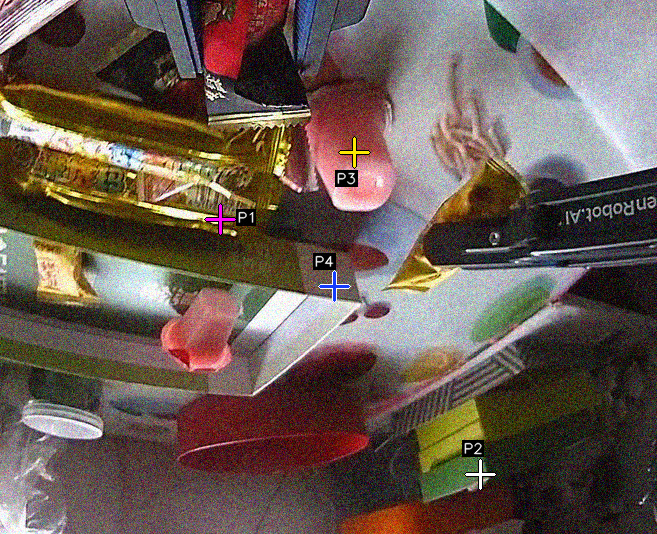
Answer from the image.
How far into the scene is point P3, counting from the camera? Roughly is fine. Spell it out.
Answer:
one hundred sixty-three millimetres
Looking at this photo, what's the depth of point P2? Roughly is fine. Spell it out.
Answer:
four hundred seventy-two millimetres
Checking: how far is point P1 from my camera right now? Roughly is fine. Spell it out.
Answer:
one hundred ninety-one millimetres
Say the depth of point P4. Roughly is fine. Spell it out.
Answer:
two hundred forty-six millimetres
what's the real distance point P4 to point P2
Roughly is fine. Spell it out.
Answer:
three hundred seventy-eight millimetres
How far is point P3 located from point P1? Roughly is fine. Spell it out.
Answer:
sixty-eight millimetres
